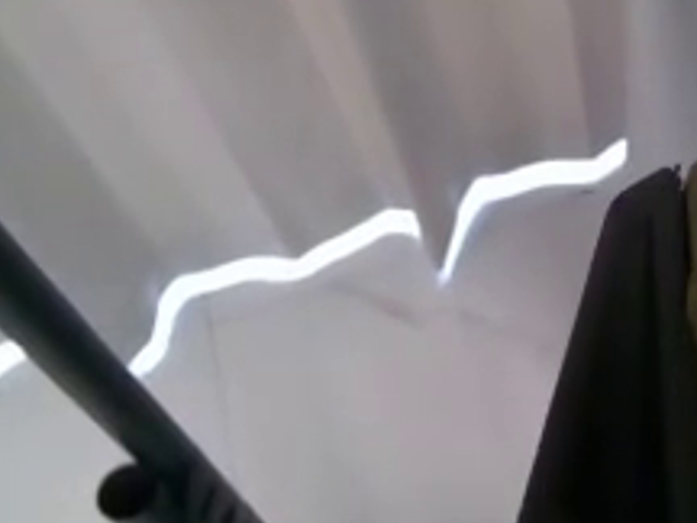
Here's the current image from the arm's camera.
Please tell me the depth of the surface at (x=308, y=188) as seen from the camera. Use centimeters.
131.7 centimeters from the camera.
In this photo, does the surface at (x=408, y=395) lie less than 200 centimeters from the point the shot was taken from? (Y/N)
Y.
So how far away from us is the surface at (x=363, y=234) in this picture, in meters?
Around 1.392 meters.
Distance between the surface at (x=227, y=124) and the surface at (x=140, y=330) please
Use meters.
Roughly 0.326 meters in a straight line.
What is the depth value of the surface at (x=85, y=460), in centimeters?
Maybe 133.6 centimeters.
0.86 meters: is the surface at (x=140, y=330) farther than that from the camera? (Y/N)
Y.
